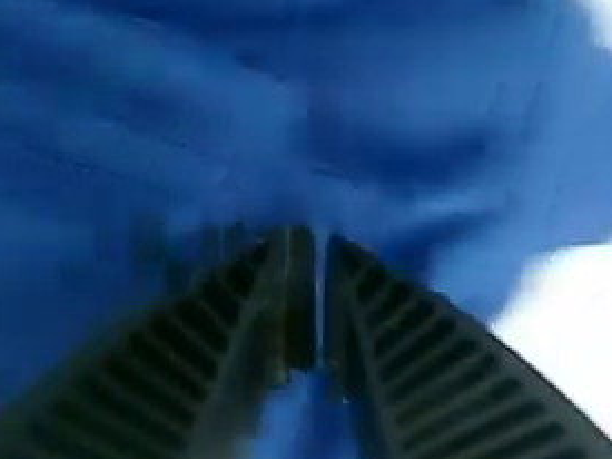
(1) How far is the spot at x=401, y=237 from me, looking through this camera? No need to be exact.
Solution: 14 cm.
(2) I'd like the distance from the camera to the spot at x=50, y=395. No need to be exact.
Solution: 10 cm.
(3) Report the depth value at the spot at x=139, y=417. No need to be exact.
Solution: 10 cm.
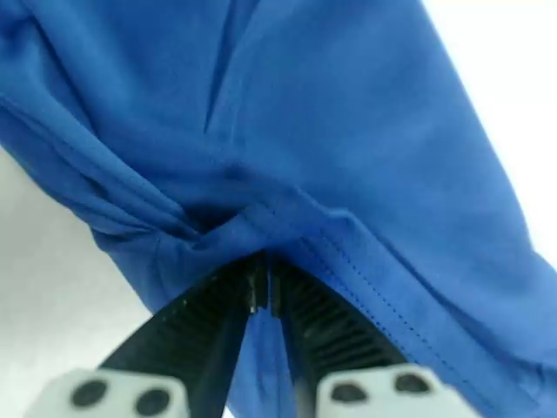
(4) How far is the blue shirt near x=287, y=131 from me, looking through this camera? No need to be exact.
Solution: 13 cm.
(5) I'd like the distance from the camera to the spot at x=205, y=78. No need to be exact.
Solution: 12 cm.
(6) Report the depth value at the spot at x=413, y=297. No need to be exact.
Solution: 14 cm.
